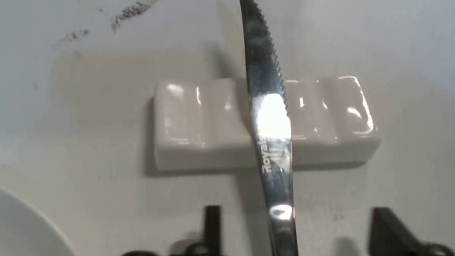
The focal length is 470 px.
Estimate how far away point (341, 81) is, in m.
0.23
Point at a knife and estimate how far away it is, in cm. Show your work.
Pixel: (270, 121)
Endpoints: (253, 143), (290, 140)
Size in the image = √((290 − 253)² + (143 − 140)²) = 37 px
Physical size ≈ 1.6 cm
Depth = focal length × physical size ÷ size in the image = 470 × 1.6 ÷ 37 = 20.3 cm
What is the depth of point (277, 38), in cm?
26.3
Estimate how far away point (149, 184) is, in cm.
21.9
